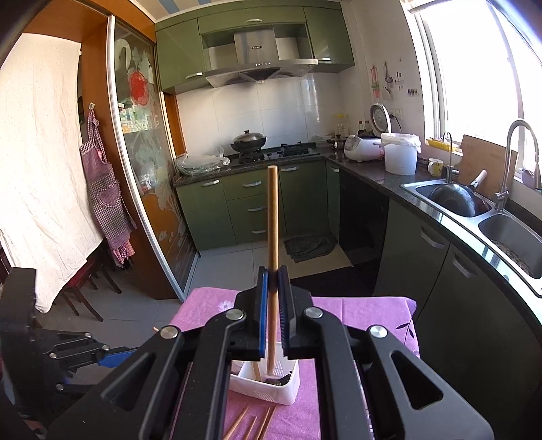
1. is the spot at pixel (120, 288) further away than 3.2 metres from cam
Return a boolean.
false
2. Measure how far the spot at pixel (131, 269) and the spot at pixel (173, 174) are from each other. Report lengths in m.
1.2
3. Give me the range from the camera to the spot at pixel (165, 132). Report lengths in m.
1.6
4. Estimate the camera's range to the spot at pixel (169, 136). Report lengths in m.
1.6
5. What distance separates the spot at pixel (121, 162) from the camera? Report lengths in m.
0.9
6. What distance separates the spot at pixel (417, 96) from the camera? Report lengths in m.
0.9
